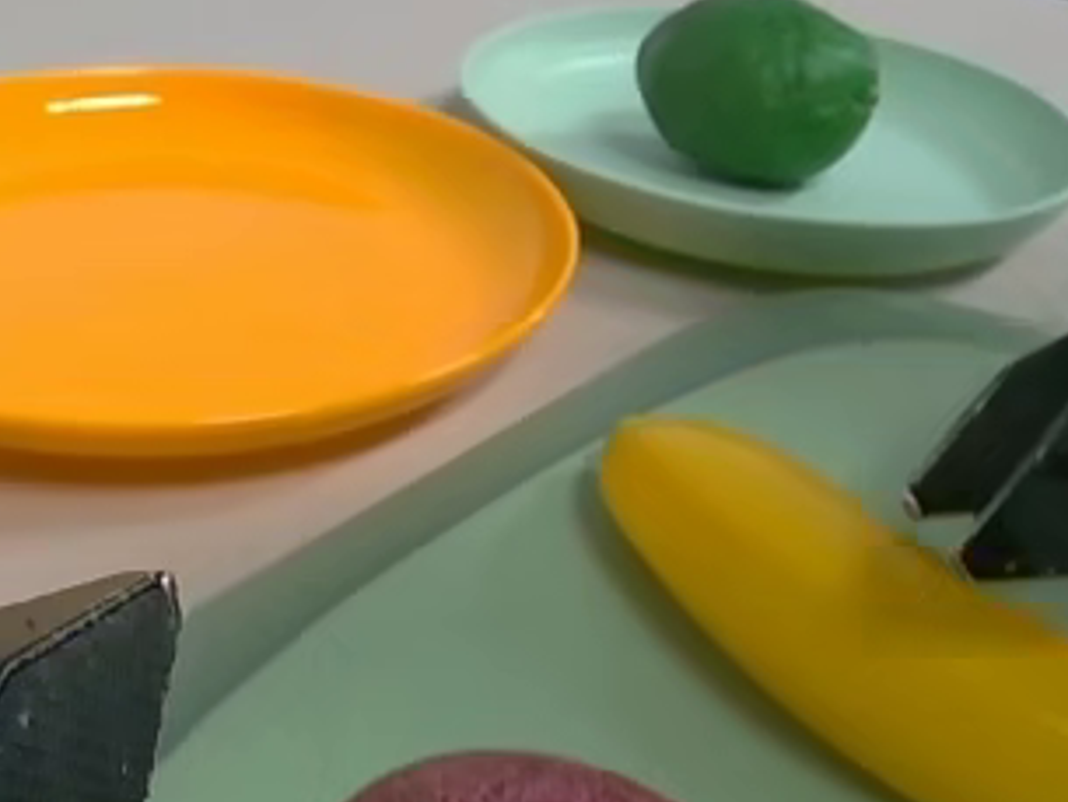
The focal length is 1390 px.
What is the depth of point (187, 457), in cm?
28.1
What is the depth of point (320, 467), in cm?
28.0
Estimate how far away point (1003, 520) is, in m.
0.18
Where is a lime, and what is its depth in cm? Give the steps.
Pixel: (754, 85)
Edges: (654, 28), (855, 143)
Size in the image = √((855 - 654)² + (143 - 28)²) = 232 px
True size ≈ 6.9 cm
Distance = focal length × true size / size in the image = 1390 × 6.9 / 232 = 41.3 cm
